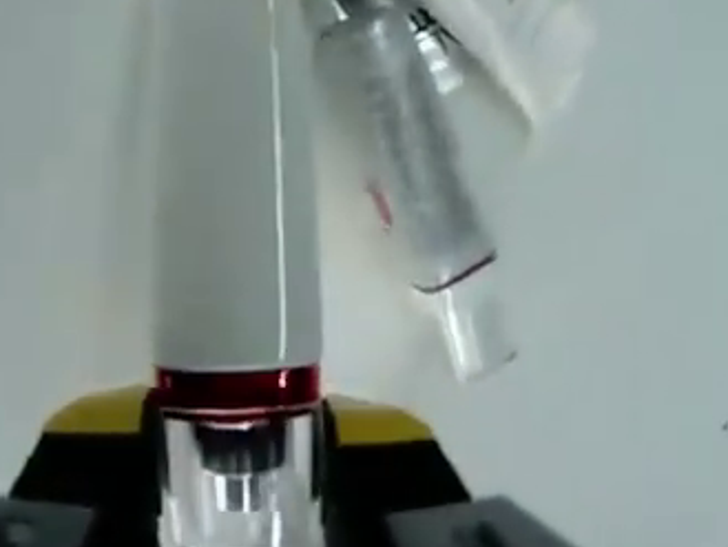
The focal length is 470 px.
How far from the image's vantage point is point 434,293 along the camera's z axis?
5.54 inches

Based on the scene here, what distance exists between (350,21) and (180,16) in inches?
1.89

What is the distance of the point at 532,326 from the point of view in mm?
186

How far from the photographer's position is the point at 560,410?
202mm

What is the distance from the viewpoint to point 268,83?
10.8cm

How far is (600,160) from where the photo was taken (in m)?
0.178

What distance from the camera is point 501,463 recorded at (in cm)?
20.1

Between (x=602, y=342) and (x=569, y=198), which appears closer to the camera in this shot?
(x=569, y=198)

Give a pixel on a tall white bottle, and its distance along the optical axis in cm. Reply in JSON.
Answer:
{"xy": [235, 193], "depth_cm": 10.5}

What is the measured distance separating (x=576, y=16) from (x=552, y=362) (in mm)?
142

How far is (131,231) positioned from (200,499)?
0.092 metres

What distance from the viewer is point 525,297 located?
0.596 ft

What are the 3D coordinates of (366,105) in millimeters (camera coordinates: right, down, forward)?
(2, -46, 122)

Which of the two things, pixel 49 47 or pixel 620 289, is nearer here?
pixel 49 47

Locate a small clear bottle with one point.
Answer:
(403, 138)

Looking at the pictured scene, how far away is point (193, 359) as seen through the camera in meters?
0.101

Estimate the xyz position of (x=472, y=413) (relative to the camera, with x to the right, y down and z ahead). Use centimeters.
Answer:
(4.8, 5.9, 18.9)

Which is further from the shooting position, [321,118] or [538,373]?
[538,373]

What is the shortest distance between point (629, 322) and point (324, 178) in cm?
16.5
